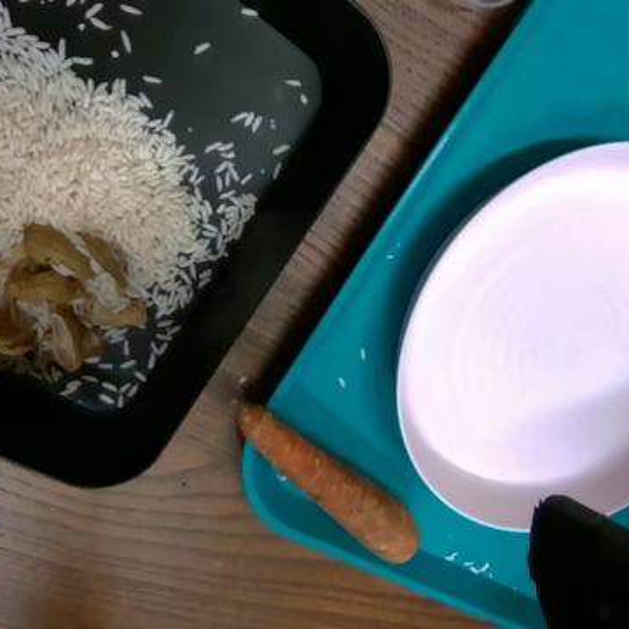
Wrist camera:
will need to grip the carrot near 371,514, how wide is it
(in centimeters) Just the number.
1.8

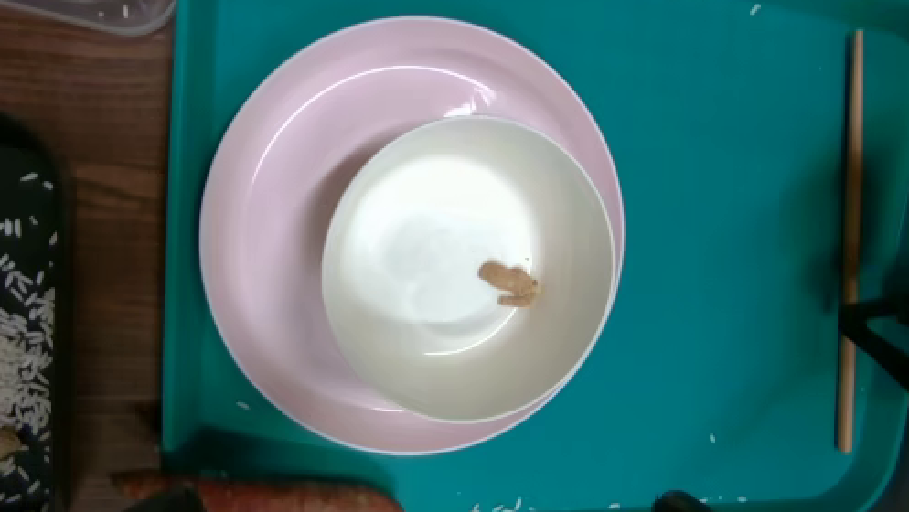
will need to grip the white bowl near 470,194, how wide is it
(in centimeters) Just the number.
12.2

